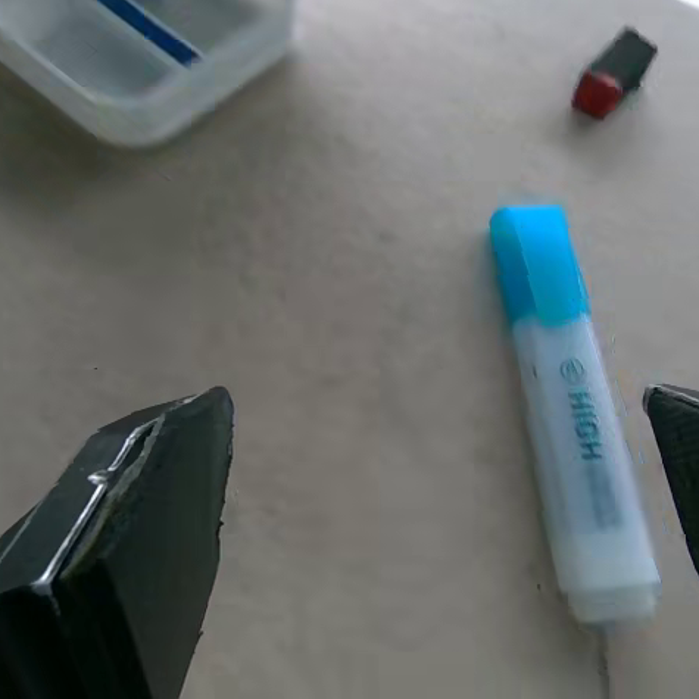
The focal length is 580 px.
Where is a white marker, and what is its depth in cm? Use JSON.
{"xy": [604, 558], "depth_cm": 14.4}
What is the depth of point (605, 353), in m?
0.179
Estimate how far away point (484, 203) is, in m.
0.200
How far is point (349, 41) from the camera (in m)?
0.226
